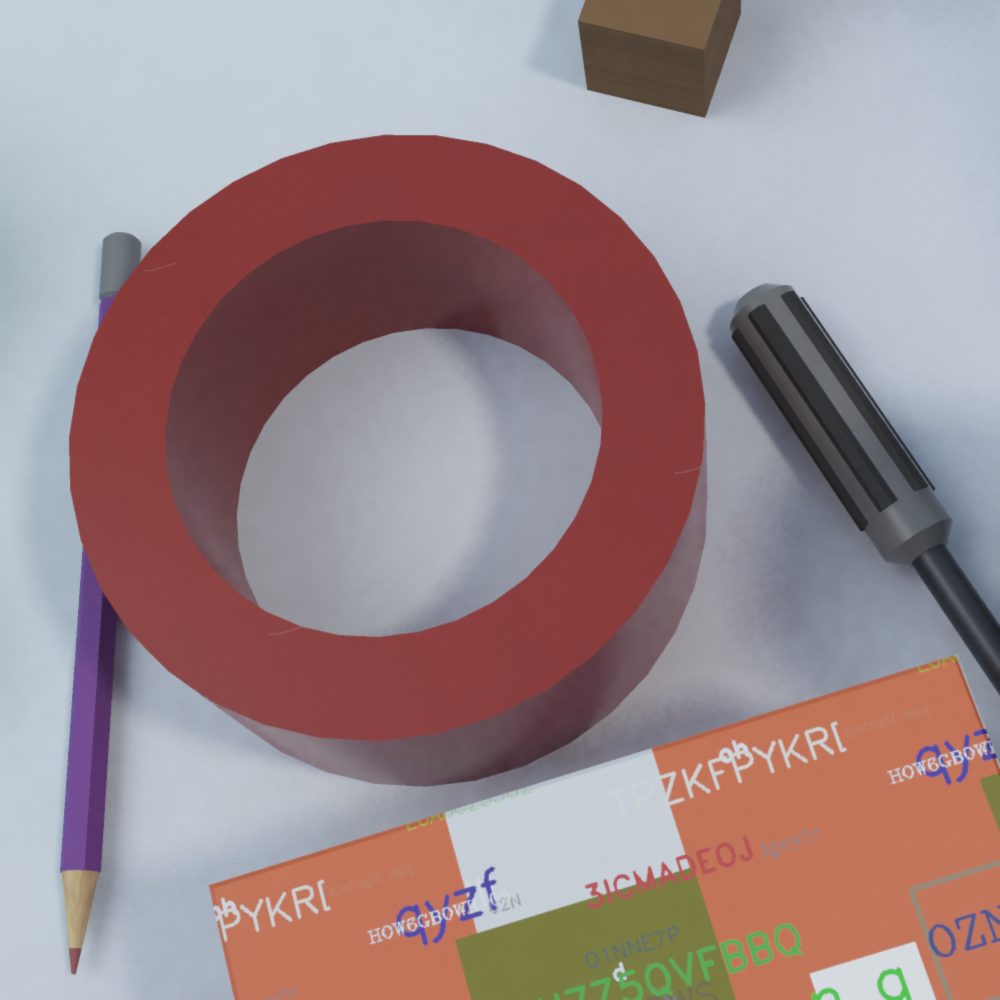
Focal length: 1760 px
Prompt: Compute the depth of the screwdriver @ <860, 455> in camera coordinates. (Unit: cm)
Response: Around 32.3 cm.

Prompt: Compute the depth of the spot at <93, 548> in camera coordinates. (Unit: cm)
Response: Around 30.0 cm.

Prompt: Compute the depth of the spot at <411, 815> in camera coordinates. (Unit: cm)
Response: Around 32.8 cm.

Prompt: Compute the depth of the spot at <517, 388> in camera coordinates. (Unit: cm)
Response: Around 35.2 cm.

